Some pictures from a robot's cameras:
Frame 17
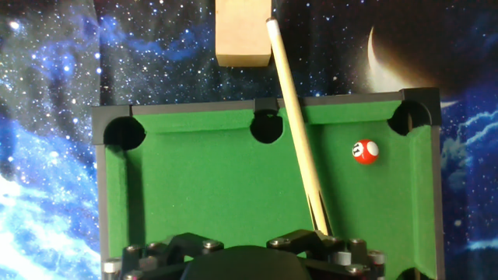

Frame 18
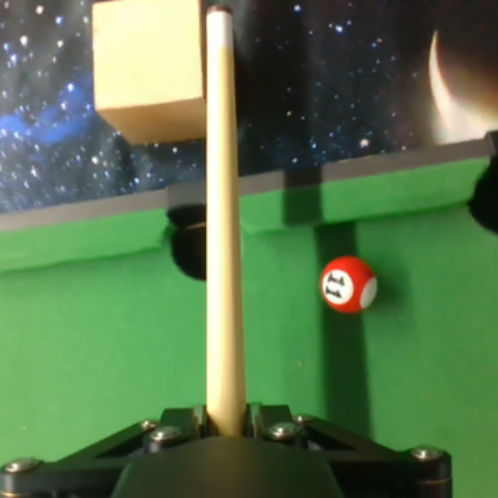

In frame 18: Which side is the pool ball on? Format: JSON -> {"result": "right"}
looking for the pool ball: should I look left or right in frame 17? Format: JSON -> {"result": "right"}
